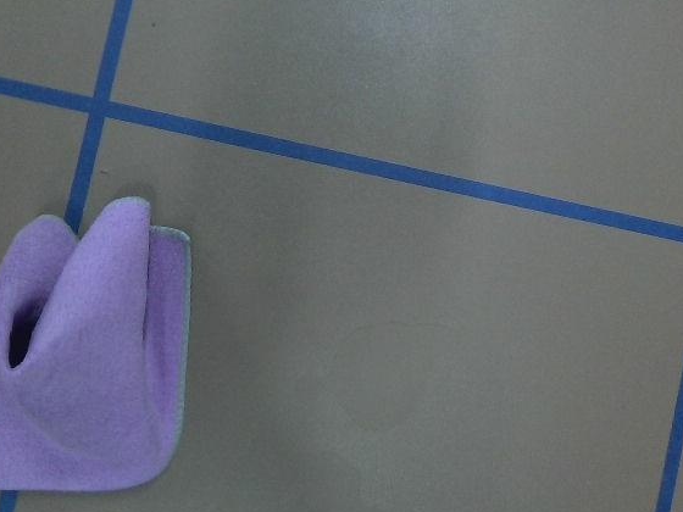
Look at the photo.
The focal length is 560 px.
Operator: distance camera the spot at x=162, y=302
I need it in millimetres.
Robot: 338
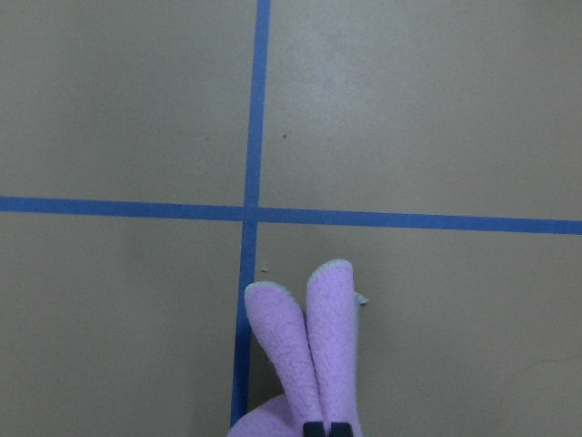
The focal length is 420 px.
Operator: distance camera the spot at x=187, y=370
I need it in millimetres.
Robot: 267
